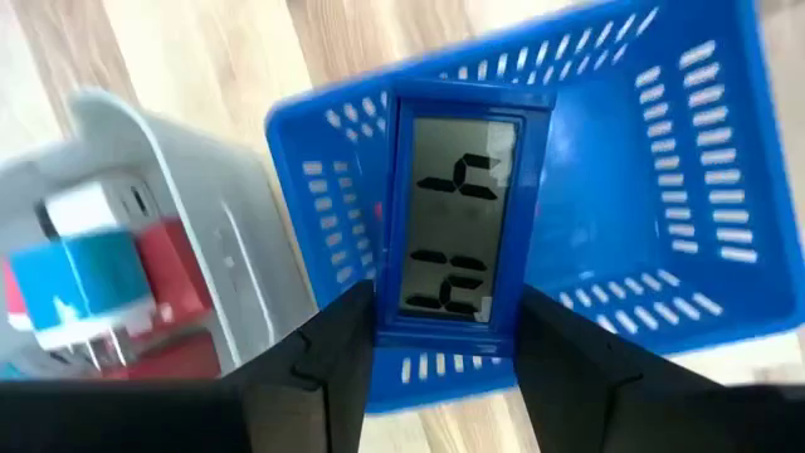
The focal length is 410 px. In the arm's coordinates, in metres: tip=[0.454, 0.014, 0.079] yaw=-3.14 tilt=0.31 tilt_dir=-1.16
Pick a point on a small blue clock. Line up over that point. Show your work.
Small blue clock: pixel (459, 227)
Going straight down, the gripper lands at: (442, 298)
Gap right in the picture ≈ 0.004 m
Gap up in the picture ≈ 0.021 m
Picture right, in the arm's axes = (cos(yaw), sin(yaw)) = (cos(-3.14), sin(-3.14)) = (-1.000, -0.002)
Picture up, in the arm's axes = (-sin(yaw), cos(yaw)) = (0.002, -1.000)
Move = gap right × picture right + gap up × picture up = 0.004 × (-1.000, -0.002) + 0.021 × (0.002, -1.000) = (-0.004, -0.021) m
Goal = tip + move = (0.454, 0.014) + (-0.004, -0.021) = (0.450, -0.007) m
Length of the move = √((-0.004)² + (-0.021)²) = 0.021 m
Lined up before moving (within 0.02 m)? 0.021 ≥ 0.02, so no
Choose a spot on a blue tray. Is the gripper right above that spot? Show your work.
Blue tray: pixel (654, 189)
Going straight down, the gripper lands at: (442, 298)
Gap right in the picture ≈ 0.088 m
Gap up in the picture ≈ 0.031 m
Picture right, in the arm's axes = (cos(yaw), sin(yaw)) = (cos(-3.14), sin(-3.14)) = (-1.000, -0.002)
Picture up, in the arm's axes = (-sin(yaw), cos(yaw)) = (0.002, -1.000)
Move = gap right × picture right + gap up × picture up = 0.088 × (-1.000, -0.002) + 0.031 × (0.002, -1.000) = (-0.088, -0.031) m
Goal = tip + move = (0.454, 0.014) + (-0.088, -0.031) = (0.366, -0.017) m
Length of the move = √((-0.088)² + (-0.031)²) = 0.093 m
Lined up (within 0.02 m)? 0.093 ≥ 0.02, so no
